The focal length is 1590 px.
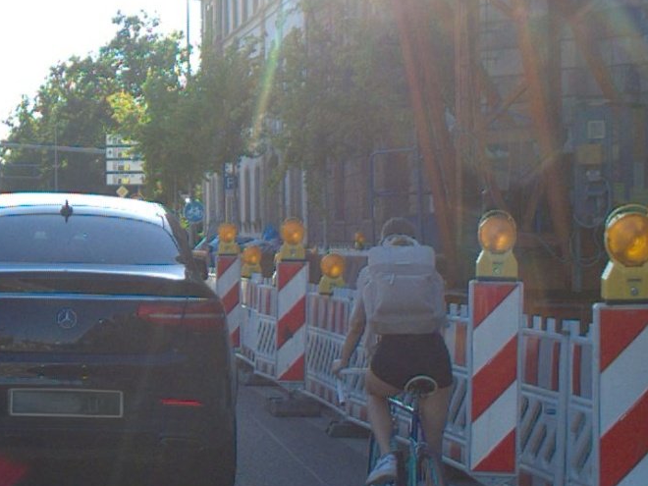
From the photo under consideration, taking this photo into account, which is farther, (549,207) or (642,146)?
(549,207)

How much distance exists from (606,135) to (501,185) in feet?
9.61

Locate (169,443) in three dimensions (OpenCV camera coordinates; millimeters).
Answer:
(-810, 1008, 8343)

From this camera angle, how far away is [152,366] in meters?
8.29

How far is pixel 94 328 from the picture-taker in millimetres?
8124

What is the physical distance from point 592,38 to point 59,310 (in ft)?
31.6

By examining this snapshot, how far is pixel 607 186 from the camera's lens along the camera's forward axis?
14289 millimetres

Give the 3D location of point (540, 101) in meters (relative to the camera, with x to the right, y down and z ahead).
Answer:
(1.87, -1.18, 14.26)

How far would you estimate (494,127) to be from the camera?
1559 cm

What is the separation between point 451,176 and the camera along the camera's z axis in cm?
1512

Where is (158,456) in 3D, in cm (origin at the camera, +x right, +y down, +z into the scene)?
(-96, 118, 917)

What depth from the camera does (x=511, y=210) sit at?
1531cm

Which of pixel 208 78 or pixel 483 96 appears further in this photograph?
pixel 208 78

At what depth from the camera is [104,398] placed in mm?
8178

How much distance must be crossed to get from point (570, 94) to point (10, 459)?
30.0 feet

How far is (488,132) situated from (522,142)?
334 millimetres

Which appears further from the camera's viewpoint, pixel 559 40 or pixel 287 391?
pixel 287 391

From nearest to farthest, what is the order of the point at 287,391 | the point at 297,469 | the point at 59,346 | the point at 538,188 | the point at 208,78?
the point at 59,346 < the point at 297,469 < the point at 538,188 < the point at 287,391 < the point at 208,78

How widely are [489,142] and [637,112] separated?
1384 mm

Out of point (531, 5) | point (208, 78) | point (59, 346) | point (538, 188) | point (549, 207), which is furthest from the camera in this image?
point (208, 78)

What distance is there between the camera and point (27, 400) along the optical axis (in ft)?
26.9

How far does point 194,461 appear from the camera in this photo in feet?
29.3

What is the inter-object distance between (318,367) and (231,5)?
5246 centimetres
